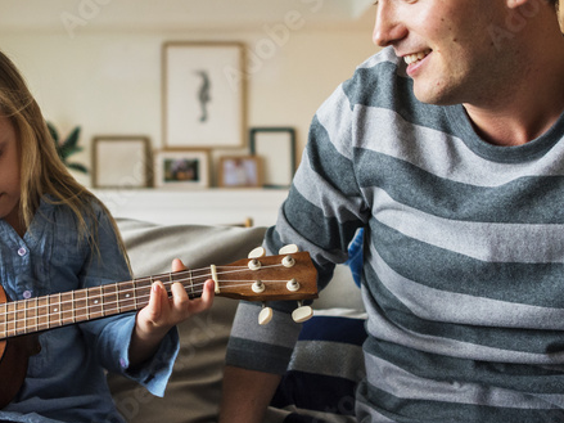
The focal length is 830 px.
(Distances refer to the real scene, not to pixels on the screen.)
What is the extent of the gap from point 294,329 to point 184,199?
202 inches

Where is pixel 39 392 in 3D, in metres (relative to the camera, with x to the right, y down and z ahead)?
(-0.37, 0.28, 1.25)

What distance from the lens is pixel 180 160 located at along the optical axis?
6.62 meters

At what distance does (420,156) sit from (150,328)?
0.44 metres

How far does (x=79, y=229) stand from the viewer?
4.38 ft

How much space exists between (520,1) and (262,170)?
5611mm

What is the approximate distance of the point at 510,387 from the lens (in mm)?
1090

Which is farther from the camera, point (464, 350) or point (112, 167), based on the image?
point (112, 167)

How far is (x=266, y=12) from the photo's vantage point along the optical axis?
6437mm

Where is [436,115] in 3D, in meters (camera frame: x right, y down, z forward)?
(0.21, -0.13, 1.18)

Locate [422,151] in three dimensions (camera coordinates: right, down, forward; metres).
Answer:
(0.19, -0.08, 1.17)

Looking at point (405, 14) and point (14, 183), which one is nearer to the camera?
point (405, 14)

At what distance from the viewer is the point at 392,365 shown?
3.86 feet

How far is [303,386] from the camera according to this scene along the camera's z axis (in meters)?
1.37

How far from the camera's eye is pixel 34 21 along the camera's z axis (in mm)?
6332

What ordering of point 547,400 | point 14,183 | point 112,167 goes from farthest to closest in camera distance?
1. point 112,167
2. point 14,183
3. point 547,400

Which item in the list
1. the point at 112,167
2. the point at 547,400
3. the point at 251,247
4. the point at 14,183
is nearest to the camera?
the point at 547,400

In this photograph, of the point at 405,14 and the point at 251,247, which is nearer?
the point at 405,14

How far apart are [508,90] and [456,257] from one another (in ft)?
0.74

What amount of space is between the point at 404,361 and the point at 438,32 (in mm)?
441

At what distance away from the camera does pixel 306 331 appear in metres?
1.44

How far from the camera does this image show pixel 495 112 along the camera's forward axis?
1.14 m

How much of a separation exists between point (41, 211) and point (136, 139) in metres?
5.35
